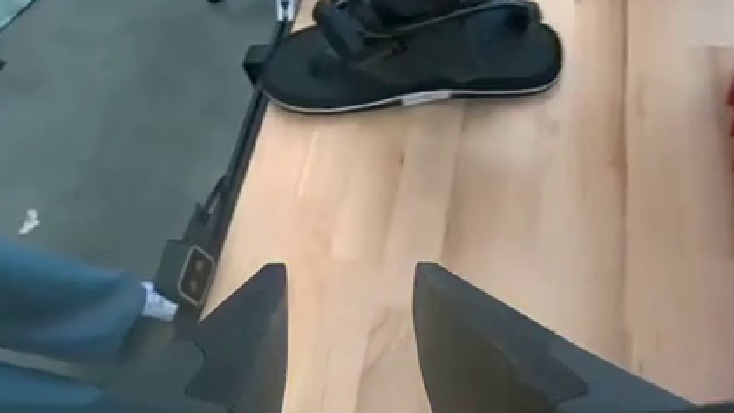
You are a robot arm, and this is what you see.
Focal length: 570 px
(1) How far into the scene is point (23, 60), counting from the camera, in m?
Solution: 1.94 m
(2) camera to the thin black flip-flop at pixel (414, 60) distance pls
Use m.
Solution: 0.53 m
